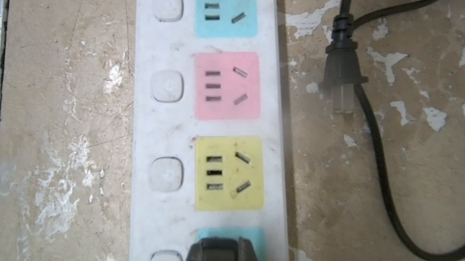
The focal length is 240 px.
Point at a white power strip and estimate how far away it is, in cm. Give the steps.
Location: (207, 179)
Opposite edges: (134, 120), (281, 120)
Apparent size = 281 - 134 = 147 px
True size ≈ 7.6 cm
Distance from the camera = focal length × true size / apparent size = 240 × 7.6 / 147 = 12.4 cm
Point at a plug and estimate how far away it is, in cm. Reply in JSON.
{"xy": [343, 75], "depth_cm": 13.5}
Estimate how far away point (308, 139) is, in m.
0.16
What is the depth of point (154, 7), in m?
0.13
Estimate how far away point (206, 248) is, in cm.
9.2
